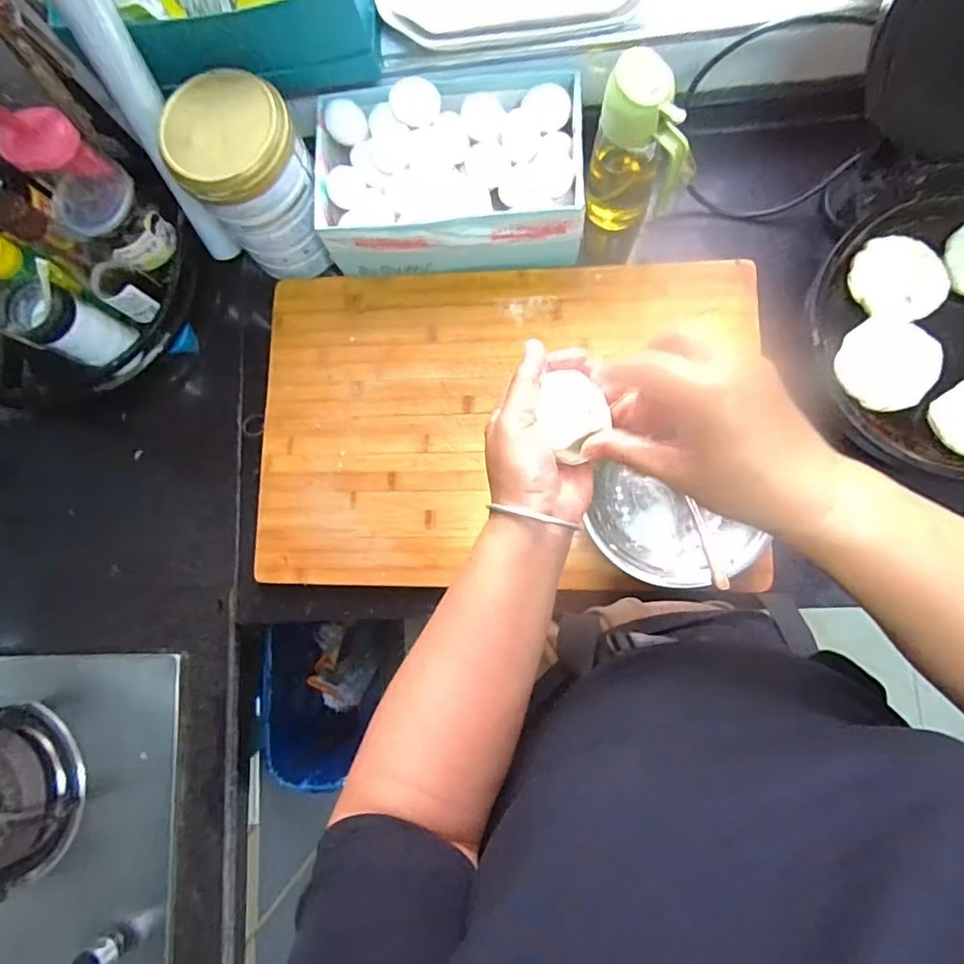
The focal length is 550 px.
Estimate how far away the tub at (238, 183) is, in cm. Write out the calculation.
Edges: (198, 74), (293, 279)
Physical span ≈ 24.1 cm
Span in the image = √((293 − 198)² + (279 − 74)²) = 226 px
Depth = focal length × physical span / span in the image = 550 × 24.1 / 226 = 58.7 cm
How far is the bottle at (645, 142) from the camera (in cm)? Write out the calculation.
Edges: (652, 48), (607, 264)
Physical span ≈ 23.1 cm
Span in the image = √((652 − 607)² + (264 − 48)²) = 221 px
Depth = focal length × physical span / span in the image = 550 × 23.1 / 221 = 57.5 cm
